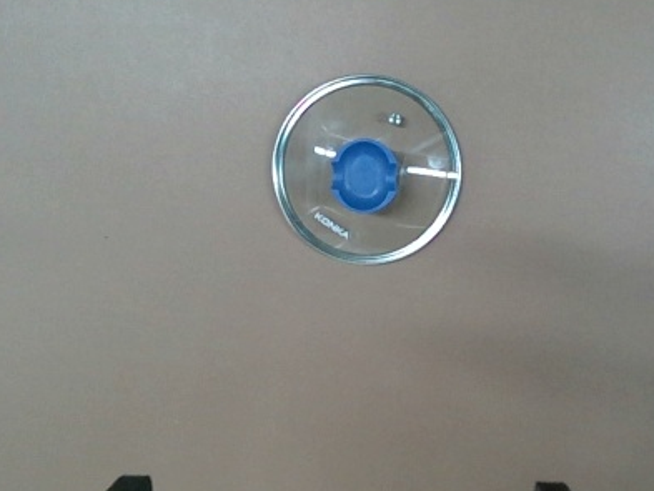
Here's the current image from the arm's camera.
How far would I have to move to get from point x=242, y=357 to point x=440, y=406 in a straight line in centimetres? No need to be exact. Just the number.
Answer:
20
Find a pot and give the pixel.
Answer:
Not in view.
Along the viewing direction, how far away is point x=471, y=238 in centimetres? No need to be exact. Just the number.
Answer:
60
